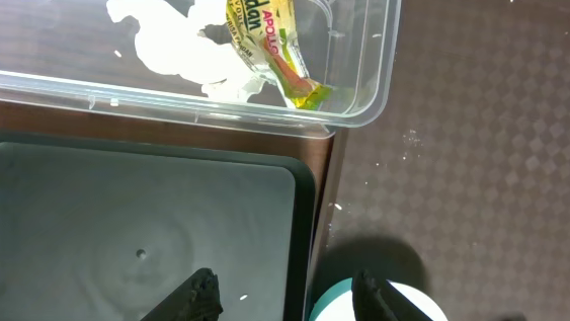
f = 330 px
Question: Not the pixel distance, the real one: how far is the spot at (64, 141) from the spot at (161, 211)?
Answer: Around 0.095 metres, point to point.

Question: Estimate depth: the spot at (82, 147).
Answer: Its depth is about 0.263 metres.

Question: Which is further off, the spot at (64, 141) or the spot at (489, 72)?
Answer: The spot at (489, 72) is further.

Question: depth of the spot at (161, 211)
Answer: It's about 0.271 metres away.

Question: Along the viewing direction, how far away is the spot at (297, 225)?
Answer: The camera is 0.282 metres from the spot at (297, 225).

